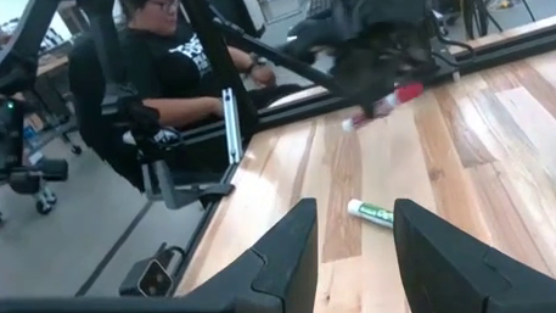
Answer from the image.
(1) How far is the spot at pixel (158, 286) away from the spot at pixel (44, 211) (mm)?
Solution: around 3439 millimeters
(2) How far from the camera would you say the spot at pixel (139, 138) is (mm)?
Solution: around 902 millimeters
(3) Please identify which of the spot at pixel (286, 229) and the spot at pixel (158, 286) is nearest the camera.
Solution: the spot at pixel (286, 229)
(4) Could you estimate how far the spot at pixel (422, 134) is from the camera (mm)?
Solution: around 574 millimeters
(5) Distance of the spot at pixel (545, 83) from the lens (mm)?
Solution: around 560 millimeters
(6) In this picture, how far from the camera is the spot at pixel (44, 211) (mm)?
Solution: around 3410 millimeters
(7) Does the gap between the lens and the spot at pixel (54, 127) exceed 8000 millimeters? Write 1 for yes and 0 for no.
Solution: 0
